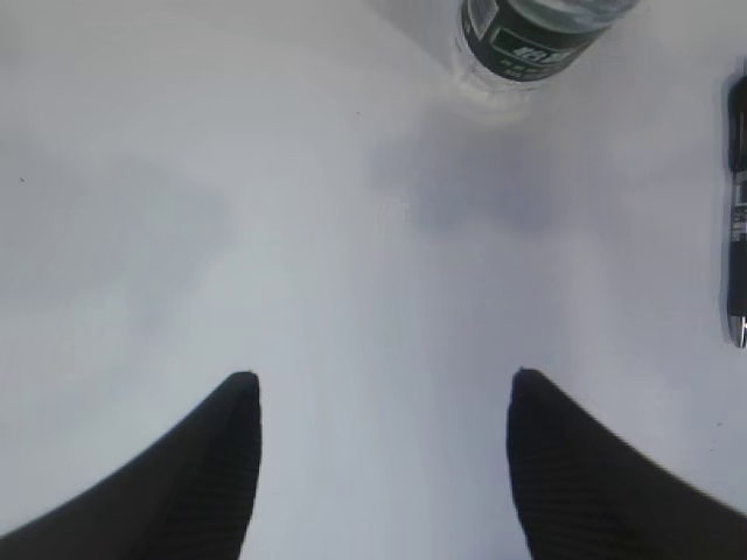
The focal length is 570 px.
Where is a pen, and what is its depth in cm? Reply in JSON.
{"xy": [738, 96], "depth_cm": 28.1}
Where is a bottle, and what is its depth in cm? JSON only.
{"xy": [515, 43], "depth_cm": 21.9}
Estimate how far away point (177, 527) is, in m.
0.076
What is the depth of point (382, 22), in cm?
27.5
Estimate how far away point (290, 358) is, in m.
0.271
